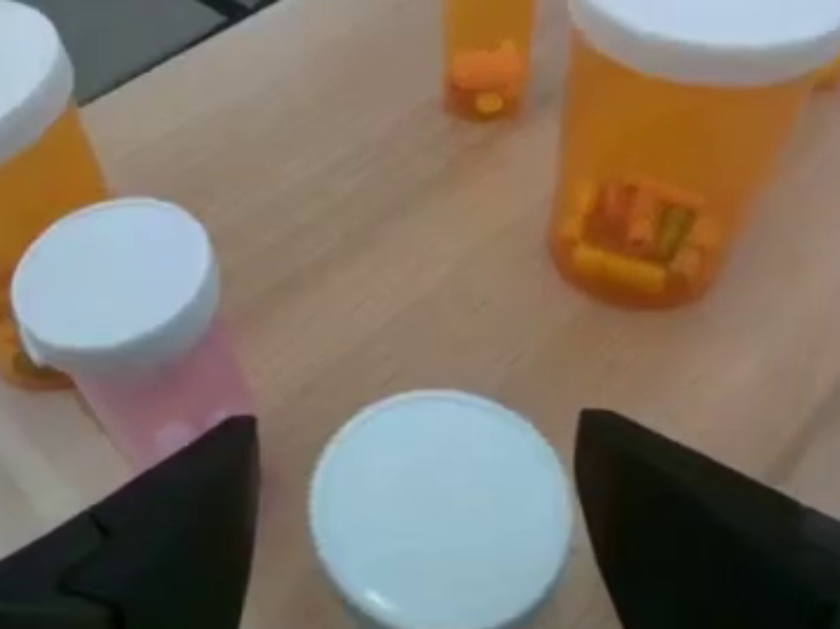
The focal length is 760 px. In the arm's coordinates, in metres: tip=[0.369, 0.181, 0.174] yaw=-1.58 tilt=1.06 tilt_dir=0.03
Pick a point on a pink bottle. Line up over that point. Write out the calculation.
Pink bottle: pixel (134, 332)
Spot straight below the gripper: (414, 542)
Error right in the image: about -0.034 m
Error up in the image: about 0.002 m
Image right, in the arm's axes = (cos(yaw), sin(yaw)) = (cos(-1.58), sin(-1.58)) = (-0.009, -1.000)
Image up, in the arm's axes = (-sin(yaw), cos(yaw)) = (1.000, -0.009)
Move = error right * image right + error up * image up = -0.034 * (-0.009, -1.000) + 0.002 * (1.000, -0.009) = (0.002, 0.034) m
Goal = tip + move = (0.369, 0.181) + (0.002, 0.034) = (0.371, 0.215) m
Length of the move = sqrt(0.002^2 + 0.034^2) = 0.034 m
Lined up before moving (within 0.02 m)? 0.034 >= 0.02, so no
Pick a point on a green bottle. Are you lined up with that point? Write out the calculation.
Green bottle: pixel (435, 555)
Spot straight below the gripper: (414, 542)
Error right in the image: about 0.000 m
Error up in the image: about -0.027 m
Image right, in the arm's axes = (cos(yaw), sin(yaw)) = (cos(-1.58), sin(-1.58)) = (-0.009, -1.000)
Image up, in the arm's axes = (-sin(yaw), cos(yaw)) = (1.000, -0.009)
Move = error right * image right + error up * image up = 0.000 * (-0.009, -1.000) + (-0.027) * (1.000, -0.009) = (-0.027, 0.000) m
Goal = tip + move = (0.369, 0.181) + (-0.027, 0.000) = (0.342, 0.181) m
Length of the move = sqrt((-0.027)^2 + 0.000^2) = 0.027 m
Lined up (within 0.02 m)? 0.027 >= 0.02, so no
